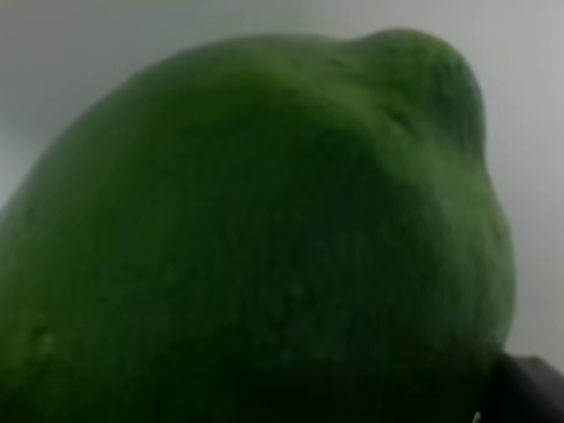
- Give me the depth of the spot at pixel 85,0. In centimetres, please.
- The spot at pixel 85,0 sits about 19.3cm away.
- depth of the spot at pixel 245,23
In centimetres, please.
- I'd say 19.2cm.
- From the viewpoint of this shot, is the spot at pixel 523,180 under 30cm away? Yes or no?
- yes
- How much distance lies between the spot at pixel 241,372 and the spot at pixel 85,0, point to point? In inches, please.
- Close to 4.6in.
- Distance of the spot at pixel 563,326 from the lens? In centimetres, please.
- It's 20.9cm away.
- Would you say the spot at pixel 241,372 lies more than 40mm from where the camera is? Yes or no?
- yes
